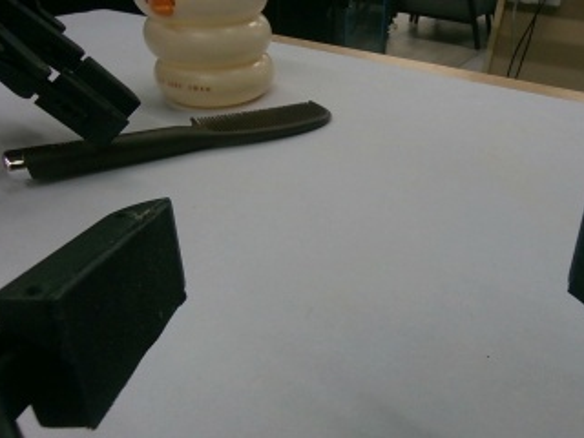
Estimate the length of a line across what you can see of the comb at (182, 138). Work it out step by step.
True size ~ 20.9 cm
Endpoints: (7, 169), (329, 113)
Apparent size = sqrt((329 - 7)**2 + (169 - 113)**2) = 327 px
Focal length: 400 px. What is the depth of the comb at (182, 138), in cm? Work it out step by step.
Depth = focal length * true size / apparent size = 400 * 20.9 / 327 = 25.6 cm
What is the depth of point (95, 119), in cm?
22.6
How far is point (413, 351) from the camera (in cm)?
15.6
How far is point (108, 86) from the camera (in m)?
0.258
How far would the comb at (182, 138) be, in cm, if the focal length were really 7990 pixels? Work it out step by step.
Depth = focal length * true size / apparent size = 7990 * 20.9 / 327 = 510.7 cm
